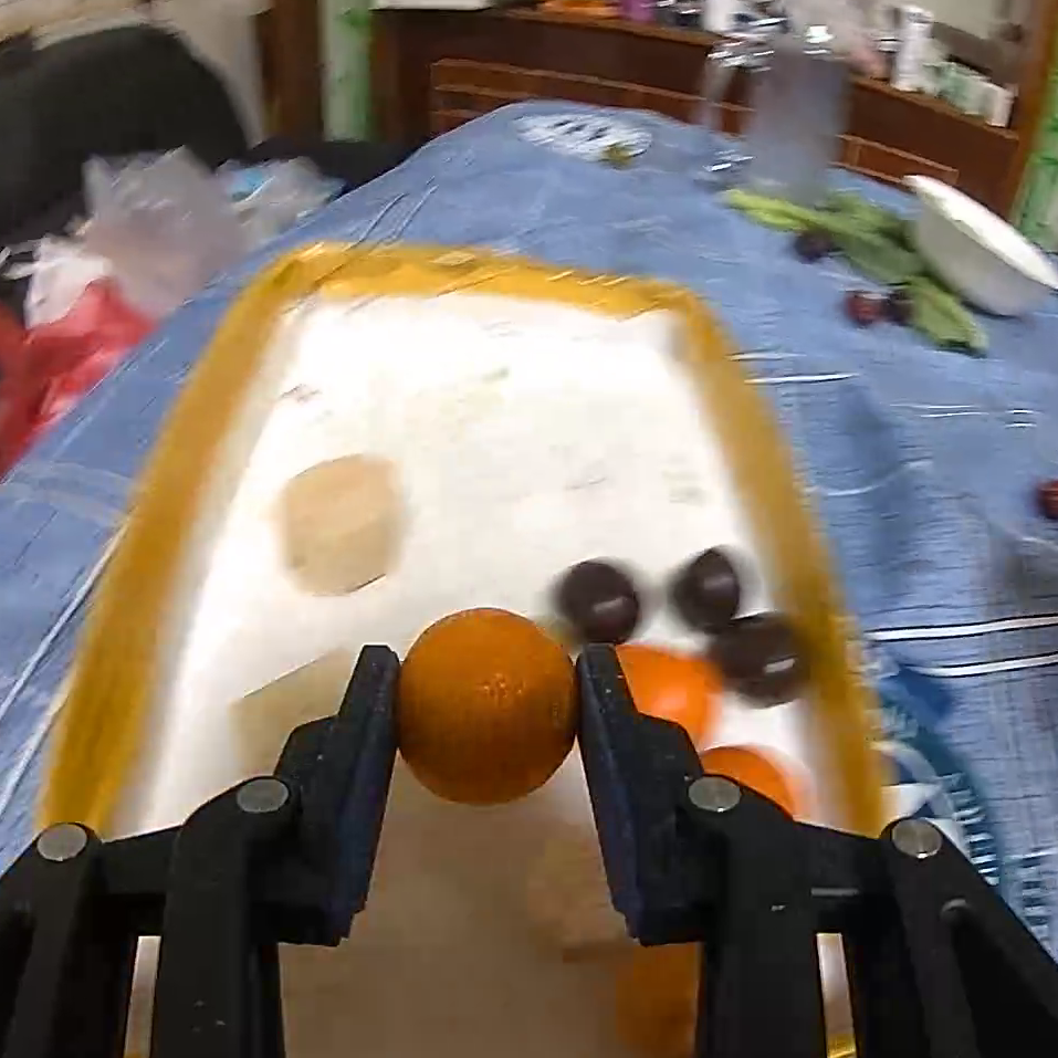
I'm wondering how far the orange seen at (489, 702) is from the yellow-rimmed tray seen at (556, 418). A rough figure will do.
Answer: 19 cm
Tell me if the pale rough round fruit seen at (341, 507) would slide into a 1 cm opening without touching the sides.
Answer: nope
